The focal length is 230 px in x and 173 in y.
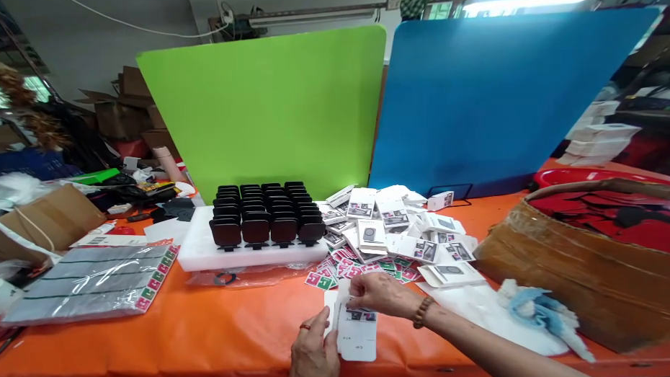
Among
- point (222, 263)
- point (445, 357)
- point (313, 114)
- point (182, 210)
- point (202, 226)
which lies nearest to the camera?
point (445, 357)

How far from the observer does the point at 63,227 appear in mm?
556

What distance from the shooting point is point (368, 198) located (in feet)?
2.06

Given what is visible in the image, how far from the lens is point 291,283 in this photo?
1.594 ft

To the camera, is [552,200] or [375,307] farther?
[552,200]

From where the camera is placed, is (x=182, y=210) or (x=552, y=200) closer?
(x=552, y=200)

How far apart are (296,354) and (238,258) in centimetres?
29.5

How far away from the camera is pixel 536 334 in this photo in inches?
15.69

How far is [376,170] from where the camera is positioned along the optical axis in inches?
31.22

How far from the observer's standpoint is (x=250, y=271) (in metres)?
0.50

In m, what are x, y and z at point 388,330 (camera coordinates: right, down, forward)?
(0.099, 0.344, 0.392)

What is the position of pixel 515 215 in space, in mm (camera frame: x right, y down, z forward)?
(324, 73, 480)

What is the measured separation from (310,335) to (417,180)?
28.07 inches

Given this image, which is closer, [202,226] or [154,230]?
[202,226]

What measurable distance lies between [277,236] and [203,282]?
23.7 centimetres

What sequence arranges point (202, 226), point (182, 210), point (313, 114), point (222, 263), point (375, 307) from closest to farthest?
point (375, 307) < point (222, 263) < point (202, 226) < point (313, 114) < point (182, 210)

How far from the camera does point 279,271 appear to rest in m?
0.52

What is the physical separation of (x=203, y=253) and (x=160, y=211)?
0.51 meters

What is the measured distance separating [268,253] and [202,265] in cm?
15.2

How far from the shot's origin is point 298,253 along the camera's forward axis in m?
0.53

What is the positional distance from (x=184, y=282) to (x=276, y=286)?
22.8cm

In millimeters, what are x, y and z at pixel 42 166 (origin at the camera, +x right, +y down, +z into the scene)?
(-2190, -240, 1411)

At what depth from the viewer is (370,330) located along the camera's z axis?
34.8 cm
